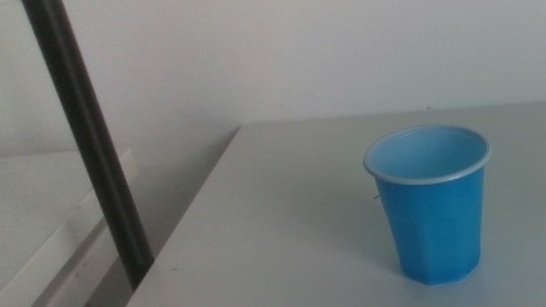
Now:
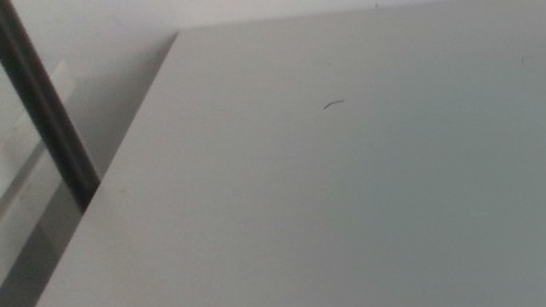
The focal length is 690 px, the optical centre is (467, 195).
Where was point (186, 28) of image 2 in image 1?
[248, 123]
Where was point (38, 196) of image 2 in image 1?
[93, 272]
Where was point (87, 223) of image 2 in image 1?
[138, 298]
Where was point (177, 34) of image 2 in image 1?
[239, 128]
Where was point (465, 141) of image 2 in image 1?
[512, 233]
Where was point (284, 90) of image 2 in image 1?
[337, 181]
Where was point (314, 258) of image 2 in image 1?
out of view
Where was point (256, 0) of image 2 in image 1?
[316, 99]
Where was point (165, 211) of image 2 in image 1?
[214, 290]
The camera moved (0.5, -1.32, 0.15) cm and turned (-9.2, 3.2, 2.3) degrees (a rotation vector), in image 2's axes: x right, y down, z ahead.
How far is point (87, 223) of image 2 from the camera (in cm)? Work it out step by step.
Match in image 1: (138, 298)
Lens distortion: small
With the camera's turn undone = (138, 298) rotated by (9.2, -3.2, -2.3) degrees = (96, 202)
Disparity in y = 202 - 223 = -21 px
Pixels from centre = 202 - 195 = 7 px
Depth = (focal length * move down - pixels from centre * move ahead) / disparity = (690 * (-1.32) - 7 * 0.15) / (-21) = (-910.8 - 1.05) / (-21) = -911.85 / (-21) = 43.4 cm
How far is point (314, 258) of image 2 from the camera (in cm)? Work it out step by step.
Match in image 1: out of view, so can't triangulate
Depth ~ 38.7 cm
